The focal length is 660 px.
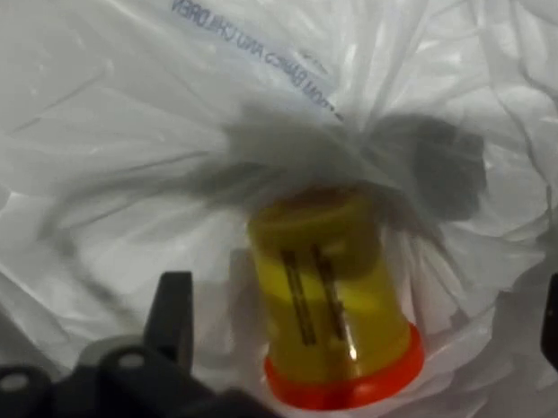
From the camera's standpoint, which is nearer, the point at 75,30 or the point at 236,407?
the point at 236,407

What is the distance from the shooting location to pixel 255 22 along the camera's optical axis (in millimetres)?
194

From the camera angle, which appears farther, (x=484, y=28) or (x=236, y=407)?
(x=484, y=28)

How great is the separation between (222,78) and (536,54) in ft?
0.299

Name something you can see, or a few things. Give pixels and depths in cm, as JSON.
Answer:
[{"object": "white plastic bag", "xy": [75, 103], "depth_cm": 20.7}, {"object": "red-orange lid", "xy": [348, 393], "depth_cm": 20.0}]

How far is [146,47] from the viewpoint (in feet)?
0.649

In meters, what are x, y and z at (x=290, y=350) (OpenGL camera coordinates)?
(0.003, -0.043, -0.199)

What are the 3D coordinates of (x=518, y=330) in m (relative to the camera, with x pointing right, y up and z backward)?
(0.080, -0.041, -0.225)

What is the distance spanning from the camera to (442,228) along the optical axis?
215 mm

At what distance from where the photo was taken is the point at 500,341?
0.749 feet

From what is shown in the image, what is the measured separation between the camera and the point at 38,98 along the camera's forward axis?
0.208 metres

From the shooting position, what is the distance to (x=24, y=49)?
0.203 meters

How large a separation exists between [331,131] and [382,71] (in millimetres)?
23

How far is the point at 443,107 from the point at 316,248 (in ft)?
0.190

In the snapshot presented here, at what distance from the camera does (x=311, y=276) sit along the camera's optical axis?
191mm

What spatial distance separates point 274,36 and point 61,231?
0.324ft

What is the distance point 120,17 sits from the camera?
196 millimetres
